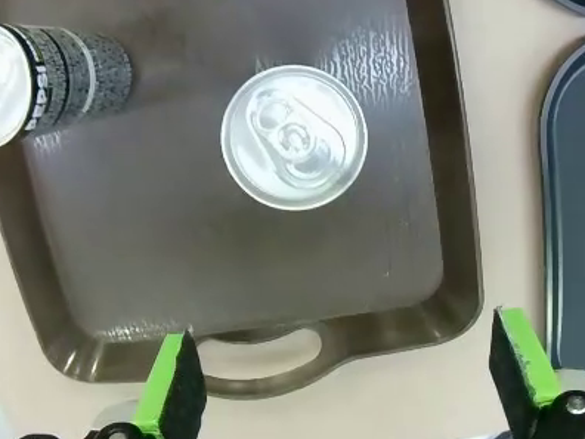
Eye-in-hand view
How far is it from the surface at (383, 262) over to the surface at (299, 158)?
6.1 in
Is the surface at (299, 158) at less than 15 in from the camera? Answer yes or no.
Yes
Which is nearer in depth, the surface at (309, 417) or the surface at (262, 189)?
The surface at (262, 189)
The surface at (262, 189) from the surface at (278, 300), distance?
6.2 in
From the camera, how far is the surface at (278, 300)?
13.2 in
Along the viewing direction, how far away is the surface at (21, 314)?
14.1 in
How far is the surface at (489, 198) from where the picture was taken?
12.3 in
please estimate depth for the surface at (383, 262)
12.8 in
